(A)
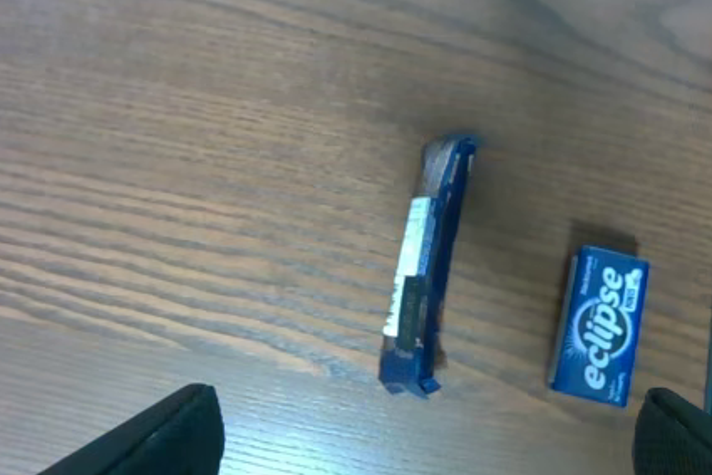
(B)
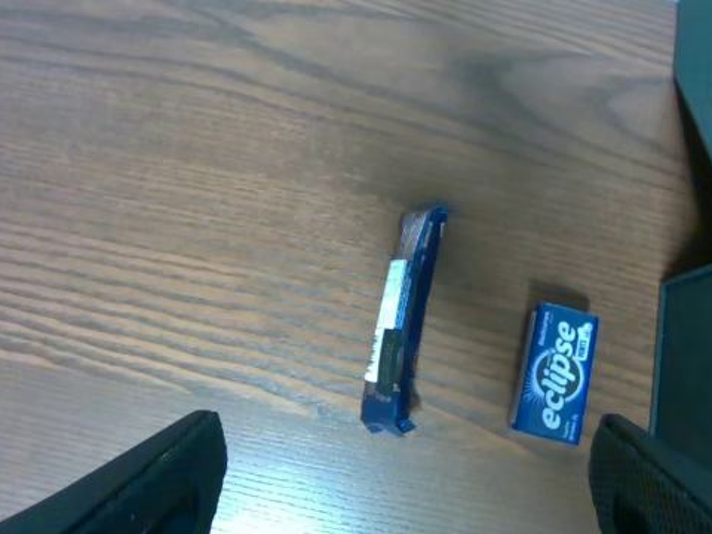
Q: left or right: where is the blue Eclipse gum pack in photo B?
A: right
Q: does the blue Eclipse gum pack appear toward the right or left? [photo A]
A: right
